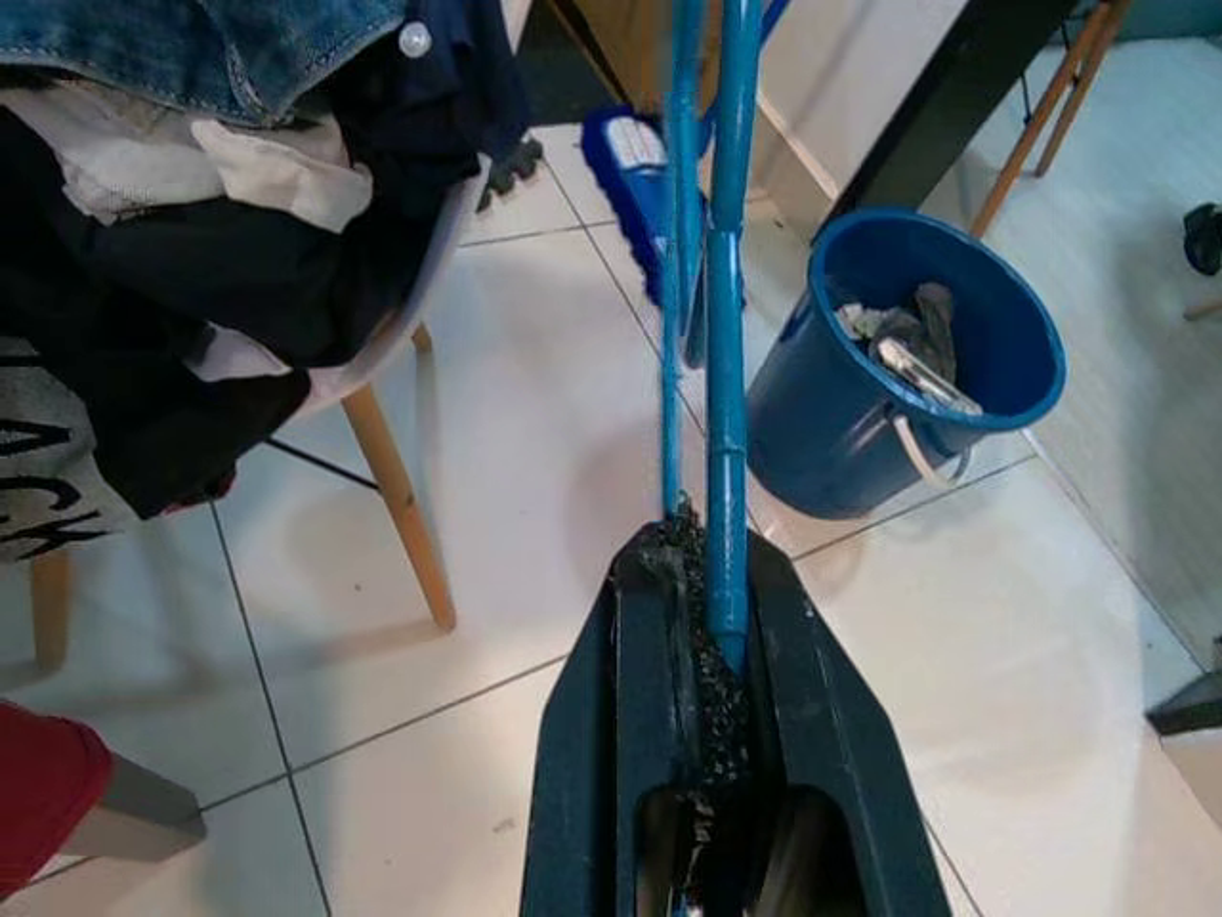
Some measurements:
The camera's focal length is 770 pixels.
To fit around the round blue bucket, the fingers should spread 26.0 centimeters.
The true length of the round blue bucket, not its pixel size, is 36.9 centimeters.
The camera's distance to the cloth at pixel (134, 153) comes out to 28.5 centimeters.
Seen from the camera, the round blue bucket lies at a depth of 87.5 centimeters.
